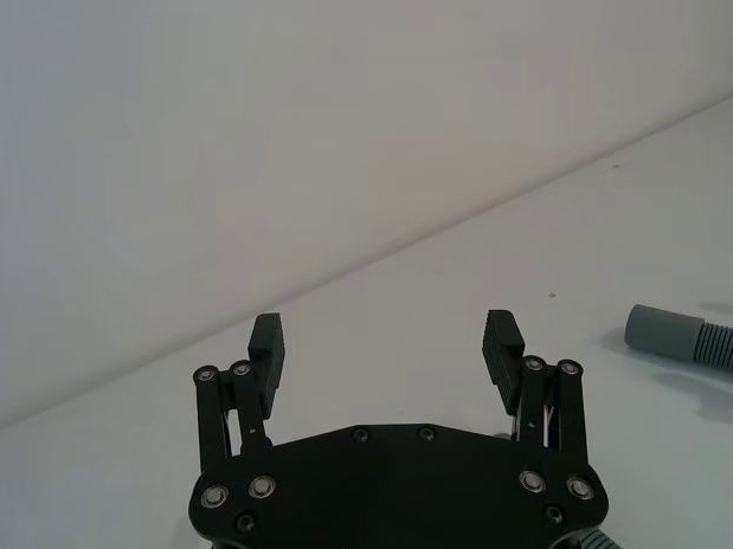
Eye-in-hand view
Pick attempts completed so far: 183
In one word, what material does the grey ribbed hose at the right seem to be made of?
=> Plastic
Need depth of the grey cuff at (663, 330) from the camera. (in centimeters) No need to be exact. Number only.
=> 27
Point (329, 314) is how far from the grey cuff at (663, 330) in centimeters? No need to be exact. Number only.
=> 26
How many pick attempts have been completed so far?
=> 183 pick attempts
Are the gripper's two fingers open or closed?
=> Open
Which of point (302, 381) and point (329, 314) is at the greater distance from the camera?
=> point (329, 314)
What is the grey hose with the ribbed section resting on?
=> A white surface
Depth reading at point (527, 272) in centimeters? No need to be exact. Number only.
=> 40
